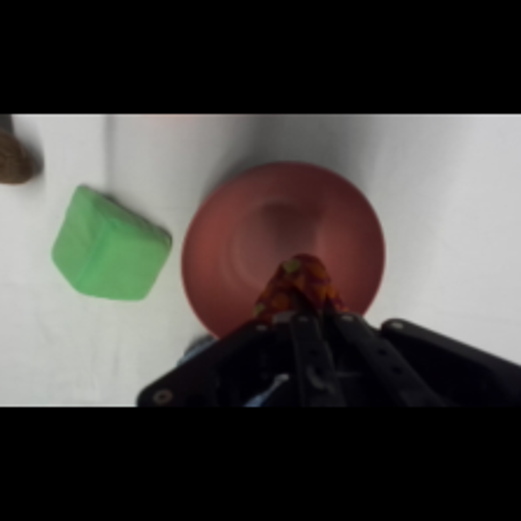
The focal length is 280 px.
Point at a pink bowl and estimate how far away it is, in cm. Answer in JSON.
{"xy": [257, 222], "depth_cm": 28.0}
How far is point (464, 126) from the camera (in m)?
0.274
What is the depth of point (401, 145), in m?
0.274
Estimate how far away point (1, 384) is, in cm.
31.7
